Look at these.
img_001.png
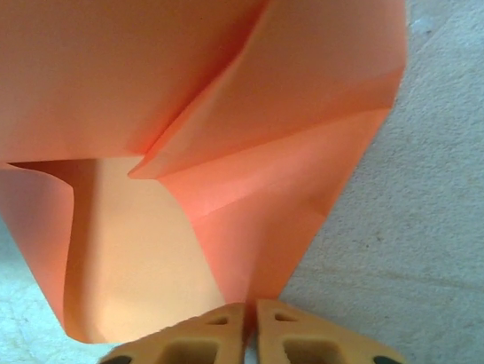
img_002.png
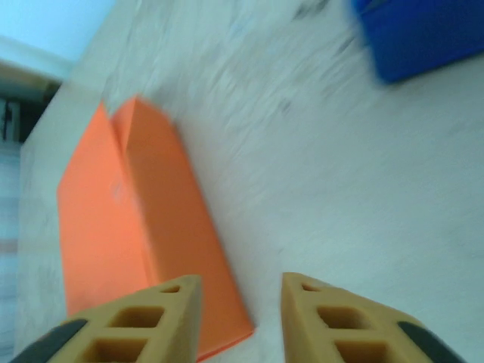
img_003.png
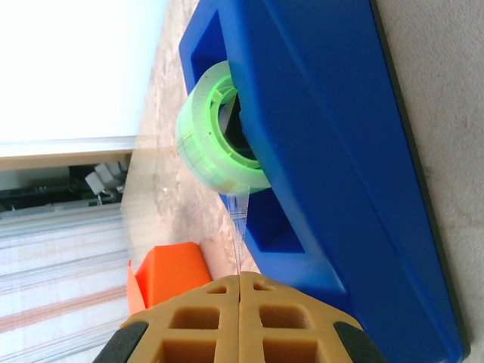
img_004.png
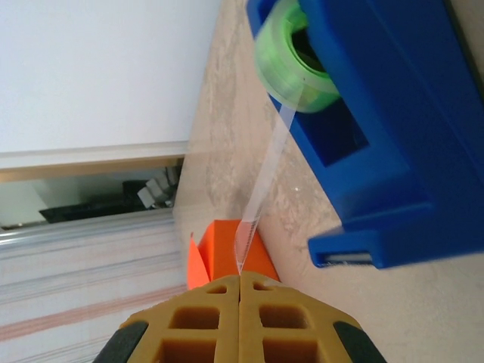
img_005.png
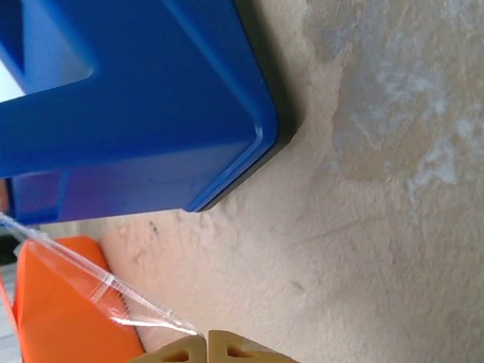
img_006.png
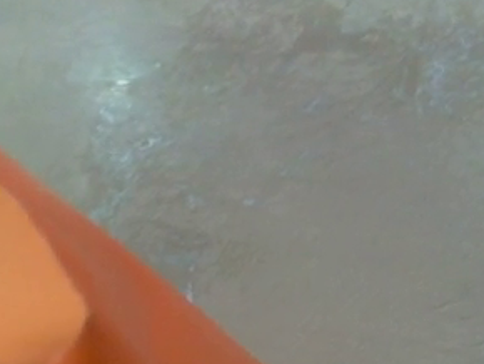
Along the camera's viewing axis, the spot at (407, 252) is 25 cm out.
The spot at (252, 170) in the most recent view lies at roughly 29 cm from the camera.
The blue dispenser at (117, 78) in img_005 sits 9 cm from the camera.
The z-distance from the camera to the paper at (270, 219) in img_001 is 9 cm.
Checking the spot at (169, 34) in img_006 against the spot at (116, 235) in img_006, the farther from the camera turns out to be the spot at (169, 34) in img_006.
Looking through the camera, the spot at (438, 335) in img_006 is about 23 cm away.
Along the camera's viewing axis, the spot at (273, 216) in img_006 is 27 cm out.
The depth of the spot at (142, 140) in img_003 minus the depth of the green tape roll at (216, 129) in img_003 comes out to 45 cm.
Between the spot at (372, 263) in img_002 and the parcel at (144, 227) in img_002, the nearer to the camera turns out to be the spot at (372, 263) in img_002.
